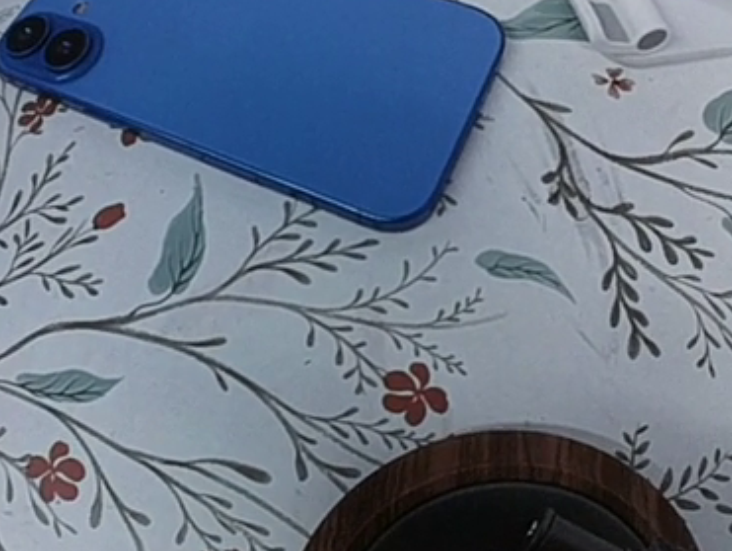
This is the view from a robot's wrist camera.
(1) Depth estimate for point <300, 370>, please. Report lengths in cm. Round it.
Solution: 15 centimeters
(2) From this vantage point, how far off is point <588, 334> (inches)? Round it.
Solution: 6 inches
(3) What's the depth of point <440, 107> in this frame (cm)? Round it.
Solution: 17 centimeters
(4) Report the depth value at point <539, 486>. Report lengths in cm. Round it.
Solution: 13 centimeters
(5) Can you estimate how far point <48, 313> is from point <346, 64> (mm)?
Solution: 101 millimeters
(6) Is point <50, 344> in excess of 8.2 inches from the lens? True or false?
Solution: false
